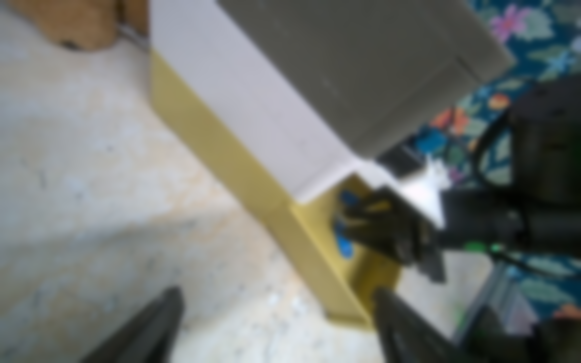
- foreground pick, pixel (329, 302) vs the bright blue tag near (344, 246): pixel (329, 302)
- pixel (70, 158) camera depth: 18 centimeters
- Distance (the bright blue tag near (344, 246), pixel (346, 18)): 24 centimeters
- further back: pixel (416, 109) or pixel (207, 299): pixel (207, 299)
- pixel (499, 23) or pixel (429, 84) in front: pixel (429, 84)
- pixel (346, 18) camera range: 9 centimeters
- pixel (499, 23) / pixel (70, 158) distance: 86 centimeters
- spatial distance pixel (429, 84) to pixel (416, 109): 1 centimeter
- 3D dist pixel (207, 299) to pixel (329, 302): 13 centimeters
